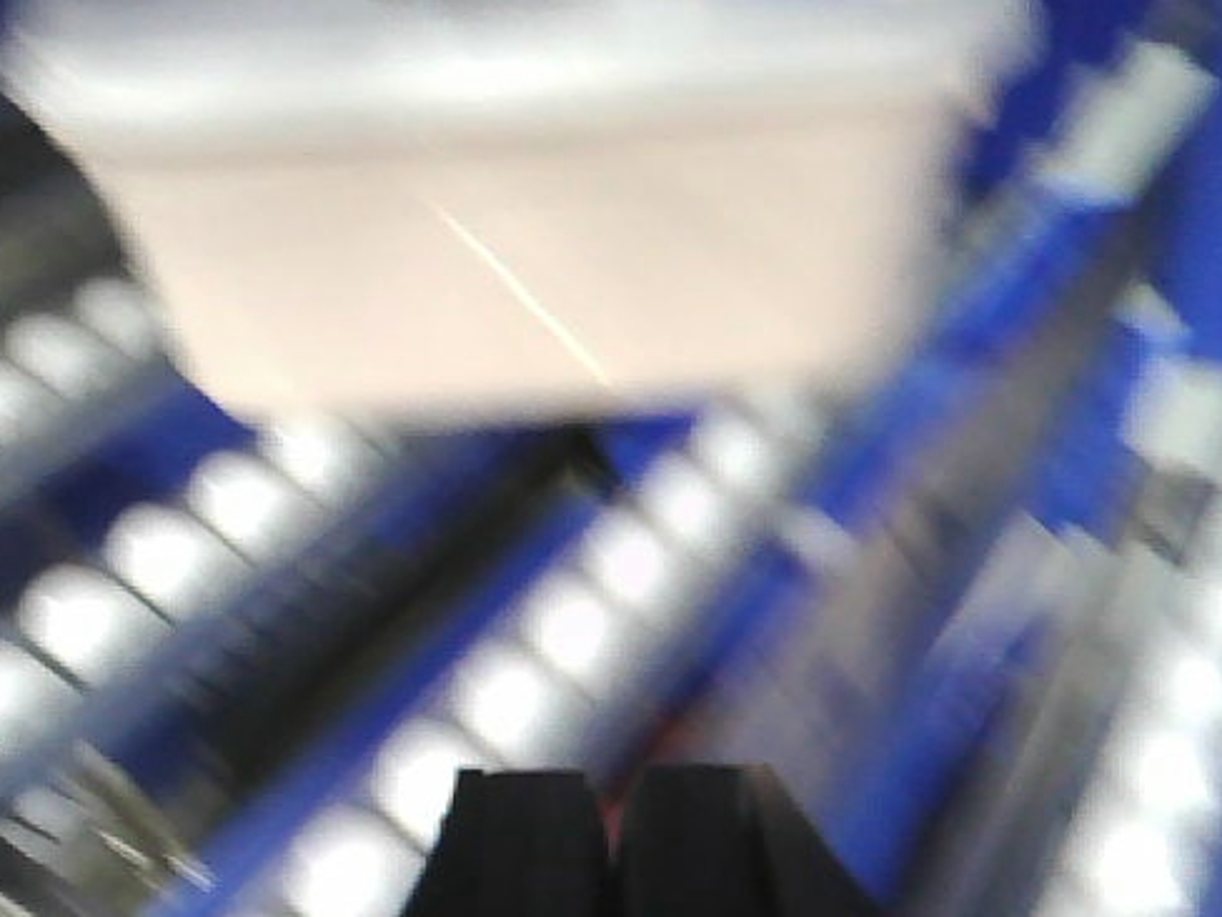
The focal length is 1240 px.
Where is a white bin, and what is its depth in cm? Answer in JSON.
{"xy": [456, 181], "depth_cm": 38.3}
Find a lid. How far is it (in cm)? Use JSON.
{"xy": [334, 78], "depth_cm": 34.9}
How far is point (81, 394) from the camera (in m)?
0.526
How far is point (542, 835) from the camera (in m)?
0.103
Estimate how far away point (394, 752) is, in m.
0.355
